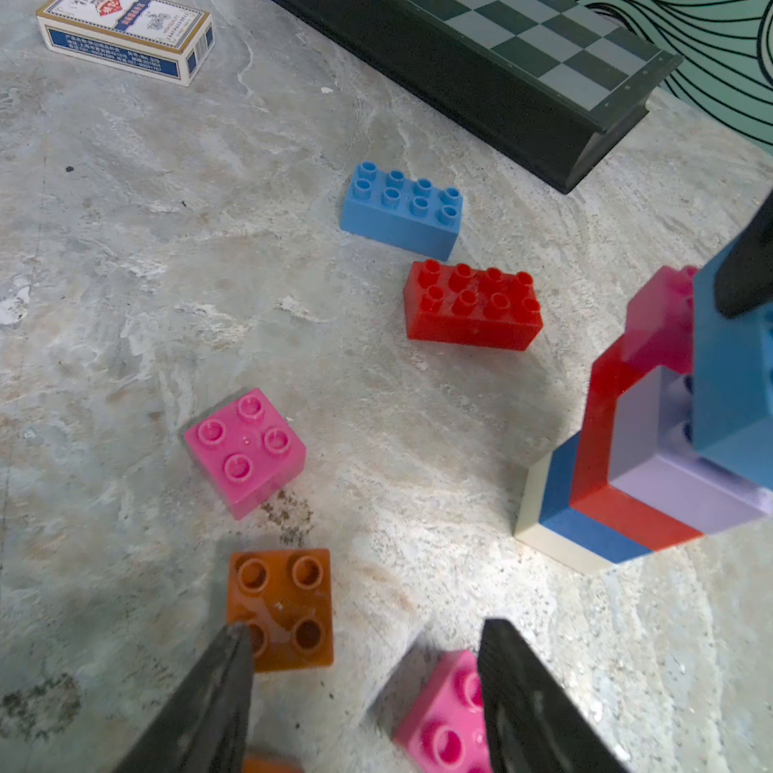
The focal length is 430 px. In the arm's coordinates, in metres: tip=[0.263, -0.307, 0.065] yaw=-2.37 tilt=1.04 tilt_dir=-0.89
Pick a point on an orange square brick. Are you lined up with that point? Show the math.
Orange square brick: pixel (279, 589)
Going straight down, the gripper lands at: (336, 654)
Offset right in the picture ≈ -0.020 m
Offset up in the picture ≈ 0.015 m
Picture right, in the arm's axes = (cos(yaw), sin(yaw)) = (cos(-2.37), sin(-2.37)) = (-0.717, -0.697)
Picture up, in the arm's axes = (-sin(yaw), cos(yaw)) = (0.697, -0.717)
Move = offset right × picture right + offset up × picture up = -0.020 × (-0.717, -0.697) + 0.015 × (0.697, -0.717) = (0.025, 0.003) m
Target = tip + move = (0.263, -0.307) + (0.025, 0.003) = (0.288, -0.304) m
Length of the move = √(0.025² + 0.003²) = 0.025 m
Lined up (within 0.02 m)? 0.025 ≥ 0.02, so no
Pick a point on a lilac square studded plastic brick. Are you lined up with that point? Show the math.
Lilac square studded plastic brick: pixel (657, 468)
Going straight down, the gripper lands at: (336, 654)
Offset right in the picture ≈ 0.074 m
Offset up in the picture ≈ 0.036 m
Picture right, in the arm's axes = (cos(yaw), sin(yaw)) = (cos(-2.37), sin(-2.37)) = (-0.717, -0.697)
Picture up, in the arm's axes = (-sin(yaw), cos(yaw)) = (0.697, -0.717)
Move = offset right × picture right + offset up × picture up = 0.074 × (-0.717, -0.697) + 0.036 × (0.697, -0.717) = (-0.028, -0.077) m
Target = tip + move = (0.263, -0.307) + (-0.028, -0.077) = (0.235, -0.384) m
Length of the move = √((-0.028)² + (-0.077)²) = 0.082 m
Lined up (within 0.02 m)? 0.082 ≥ 0.02, so no
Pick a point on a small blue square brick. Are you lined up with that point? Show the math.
Small blue square brick: pixel (395, 210)
Going straight down, the gripper lands at: (336, 654)
Offset right in the picture ≈ 0.023 m
Offset up in the picture ≈ 0.191 m
Picture right, in the arm's axes = (cos(yaw), sin(yaw)) = (cos(-2.37), sin(-2.37)) = (-0.717, -0.697)
Picture up, in the arm's axes = (-sin(yaw), cos(yaw)) = (0.697, -0.717)
Move = offset right × picture right + offset up × picture up = 0.023 × (-0.717, -0.697) + 0.191 × (0.697, -0.717) = (0.117, -0.153) m
Target = tip + move = (0.263, -0.307) + (0.117, -0.153) = (0.380, -0.460) m
Length of the move = √(0.117² + (-0.153)²) = 0.193 m
Lined up (within 0.02 m)? 0.193 ≥ 0.02, so no
